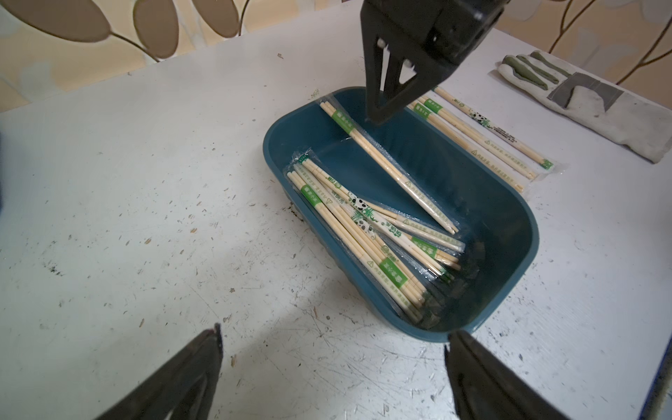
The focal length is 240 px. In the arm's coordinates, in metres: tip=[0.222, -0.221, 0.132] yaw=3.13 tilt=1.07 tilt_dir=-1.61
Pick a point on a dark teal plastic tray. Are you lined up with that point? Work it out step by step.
Dark teal plastic tray: pixel (467, 190)
Spot straight below the gripper: (330, 360)
Error right in the picture ~ 0.140 m
Error up in the picture ~ 0.138 m
Picture right, in the arm's axes = (cos(yaw), sin(yaw)) = (cos(3.13), sin(3.13)) = (-1.000, 0.012)
Picture up, in the arm's axes = (-sin(yaw), cos(yaw)) = (-0.012, -1.000)
Move = error right * picture right + error up * picture up = 0.140 * (-1.000, 0.012) + 0.138 * (-0.012, -1.000) = (-0.142, -0.136) m
New position = tip + move = (0.222, -0.221) + (-0.142, -0.136) = (0.080, -0.357) m
Length of the move = sqrt((-0.142)**2 + (-0.136)**2) = 0.197 m
Lined up (within 0.02 m)? 0.197 >= 0.02, so no
